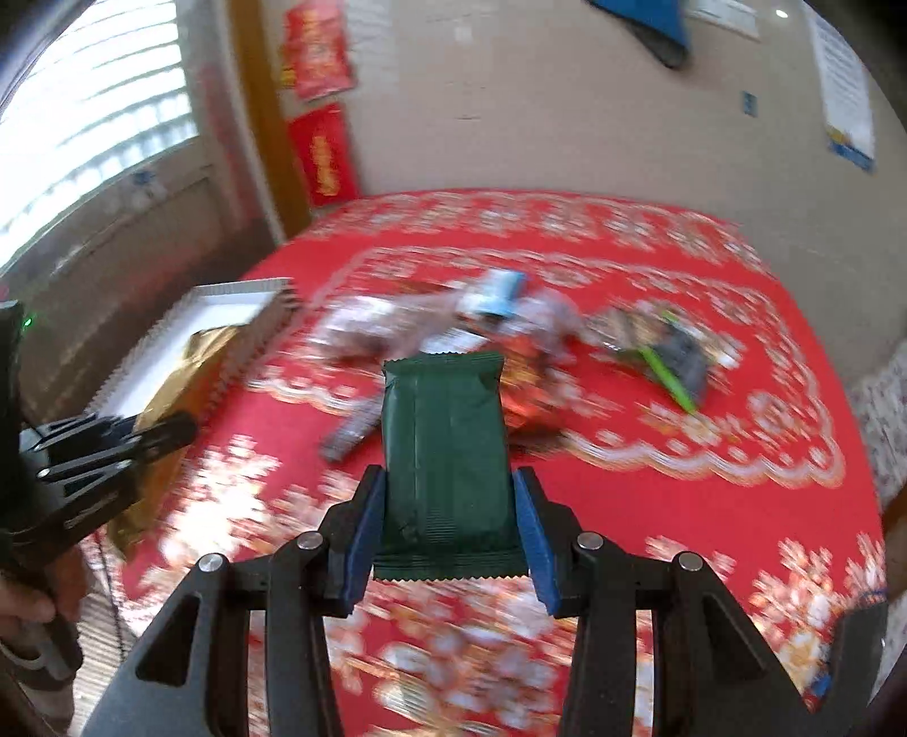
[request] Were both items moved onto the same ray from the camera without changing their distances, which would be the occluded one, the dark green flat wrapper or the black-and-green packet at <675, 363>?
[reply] the black-and-green packet
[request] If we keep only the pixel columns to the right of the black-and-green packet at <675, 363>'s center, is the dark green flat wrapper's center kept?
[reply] no
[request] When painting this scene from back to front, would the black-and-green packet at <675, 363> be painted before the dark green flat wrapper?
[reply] yes
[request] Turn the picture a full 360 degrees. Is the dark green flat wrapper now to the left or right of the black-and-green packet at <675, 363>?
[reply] left
